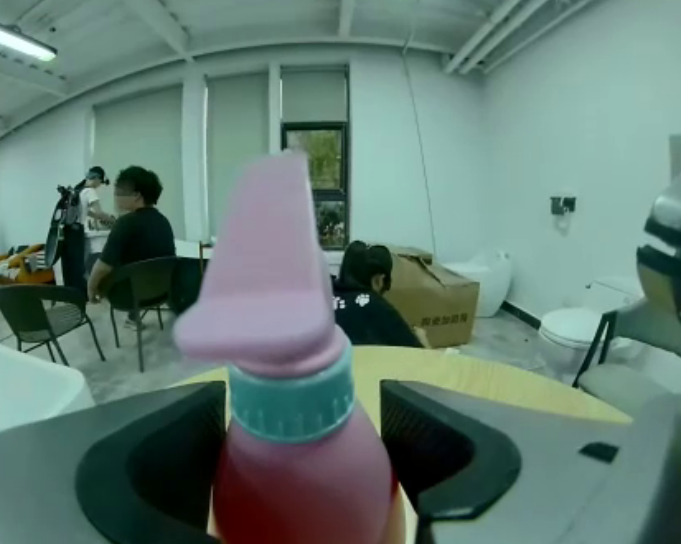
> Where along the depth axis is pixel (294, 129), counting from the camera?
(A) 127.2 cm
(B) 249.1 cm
B
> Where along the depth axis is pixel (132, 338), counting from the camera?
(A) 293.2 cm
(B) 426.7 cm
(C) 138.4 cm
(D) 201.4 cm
C
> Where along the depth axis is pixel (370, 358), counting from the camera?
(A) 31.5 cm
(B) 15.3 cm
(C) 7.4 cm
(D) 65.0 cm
A
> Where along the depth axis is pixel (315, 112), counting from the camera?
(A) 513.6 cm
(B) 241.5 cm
B
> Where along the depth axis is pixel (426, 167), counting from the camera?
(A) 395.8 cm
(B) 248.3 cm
B
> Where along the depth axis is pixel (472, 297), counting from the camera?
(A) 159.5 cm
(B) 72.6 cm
A
